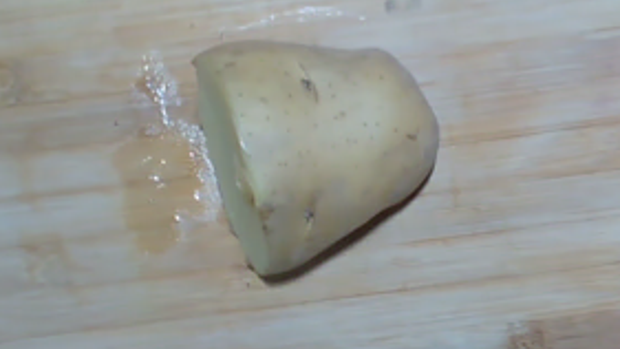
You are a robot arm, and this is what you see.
Operator: Does hugging the left side of the frame give more or less clearance from the cutting board at (506,330) than hugging the right side?
Robot: more
Operator: Would it be wrong to say the part of the cutting board at (506,330) is in the left half of the picture?
Robot: yes
